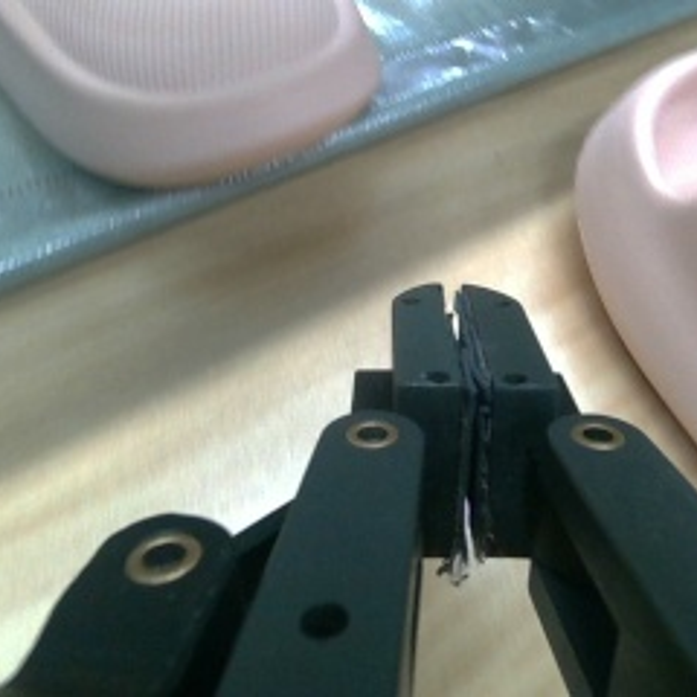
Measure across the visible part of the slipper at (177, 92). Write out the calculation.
Physical size ≈ 8.8 cm
Endpoints: (10, 92), (370, 92)
Apparent size = 370 − 10 = 360 px
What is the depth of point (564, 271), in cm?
16.6
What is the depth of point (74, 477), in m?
0.128
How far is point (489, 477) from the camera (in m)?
0.081
